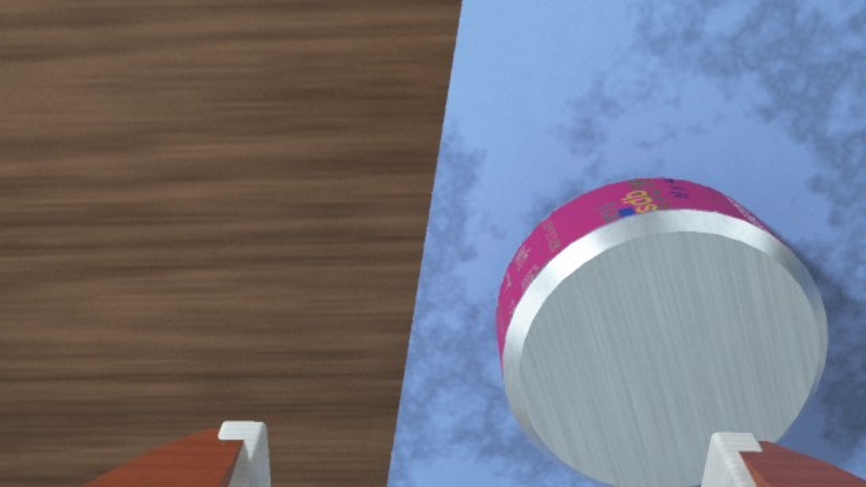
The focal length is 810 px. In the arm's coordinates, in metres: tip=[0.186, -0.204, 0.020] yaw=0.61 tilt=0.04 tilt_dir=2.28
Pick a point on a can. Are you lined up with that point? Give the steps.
Can: at (655, 332)
Going straight down, the gripper lands at: (463, 211)
Error right in the image ≈ 0.048 m
Error up in the image ≈ -0.019 m
Image right, in the arm's axes = (cos(yaw), sin(yaw)) = (cos(0.61), sin(0.61)) = (0.820, 0.573)
Image up, in the arm's axes = (-sin(yaw), cos(yaw)) = (-0.573, 0.820)
Move = error right × image right + error up × image up = 0.048 × (0.820, 0.573) + (-0.019) × (-0.573, 0.820) = (0.050, 0.012) m
Goal = tip + move = (0.186, -0.204) + (0.050, 0.012) = (0.236, -0.192) m
Distance to move = √(0.050² + 0.012²) = 0.051 m
Lined up (within 0.02 m)? 0.051 ≥ 0.02, so no
